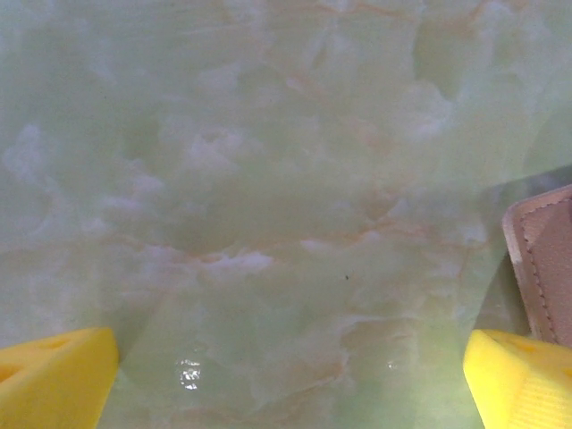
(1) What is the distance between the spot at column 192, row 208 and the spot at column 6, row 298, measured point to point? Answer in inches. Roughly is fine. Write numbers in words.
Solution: two inches
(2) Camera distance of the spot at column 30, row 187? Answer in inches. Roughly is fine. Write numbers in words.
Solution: four inches
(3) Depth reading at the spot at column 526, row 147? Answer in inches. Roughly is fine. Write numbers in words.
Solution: four inches
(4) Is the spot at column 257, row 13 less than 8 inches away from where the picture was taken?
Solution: yes
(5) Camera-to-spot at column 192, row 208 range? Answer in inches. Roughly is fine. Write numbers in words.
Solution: four inches
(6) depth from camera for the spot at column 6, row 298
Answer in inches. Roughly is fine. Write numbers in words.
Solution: four inches
